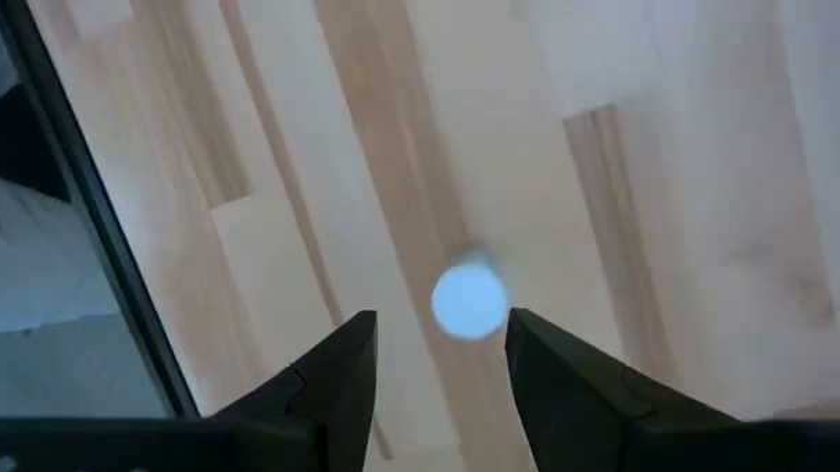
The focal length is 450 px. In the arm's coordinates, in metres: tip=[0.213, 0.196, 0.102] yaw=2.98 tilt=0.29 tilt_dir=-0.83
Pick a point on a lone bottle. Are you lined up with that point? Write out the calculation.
Lone bottle: pixel (469, 300)
Going straight down, the gripper lands at: (463, 281)
Offset right in the image: about 0.003 m
Offset up in the image: about -0.007 m
Image right, in the arm's axes = (cos(yaw), sin(yaw)) = (cos(2.98), sin(2.98)) = (-0.987, 0.161)
Image up, in the arm's axes = (-sin(yaw), cos(yaw)) = (-0.161, -0.987)
Move = offset right * image right + offset up * image up = 0.003 * (-0.987, 0.161) + (-0.007) * (-0.161, -0.987) = (-0.002, 0.007) m
Target = tip + move = (0.213, 0.196) + (-0.002, 0.007) = (0.211, 0.203) m
Length of the move = sqrt((-0.002)^2 + 0.007^2) = 0.007 m
Lined up (within 0.02 m)? 0.007 < 0.02, so yes
